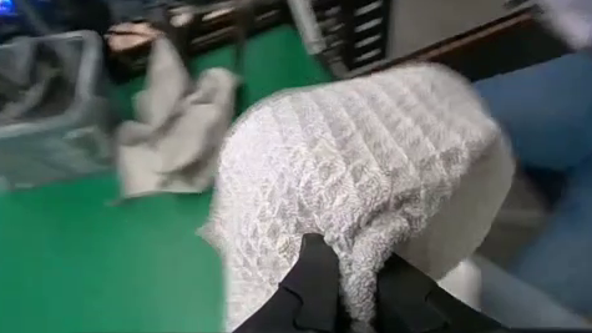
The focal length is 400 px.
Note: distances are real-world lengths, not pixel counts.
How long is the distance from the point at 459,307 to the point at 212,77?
0.639 metres

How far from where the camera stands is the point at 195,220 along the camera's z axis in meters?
0.613

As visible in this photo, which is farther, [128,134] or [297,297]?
[128,134]

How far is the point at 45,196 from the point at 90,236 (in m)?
0.132

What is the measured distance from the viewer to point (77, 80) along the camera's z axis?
606 mm

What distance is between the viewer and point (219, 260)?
566 mm

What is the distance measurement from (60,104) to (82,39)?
4.69 inches

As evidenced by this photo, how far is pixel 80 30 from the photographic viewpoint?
68.4 centimetres

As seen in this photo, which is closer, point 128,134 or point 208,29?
point 128,134

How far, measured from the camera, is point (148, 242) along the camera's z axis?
1.971ft

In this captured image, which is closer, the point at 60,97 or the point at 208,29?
the point at 60,97

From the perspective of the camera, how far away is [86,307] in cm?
55.1

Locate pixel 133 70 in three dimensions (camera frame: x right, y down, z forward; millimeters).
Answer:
(-308, -182, 782)

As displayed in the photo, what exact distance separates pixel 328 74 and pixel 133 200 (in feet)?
1.363

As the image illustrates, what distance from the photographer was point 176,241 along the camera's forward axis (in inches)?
23.48

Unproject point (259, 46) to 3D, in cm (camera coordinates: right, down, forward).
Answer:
(-7.4, -24.7, 85.1)

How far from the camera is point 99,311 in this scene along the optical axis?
1.792 ft
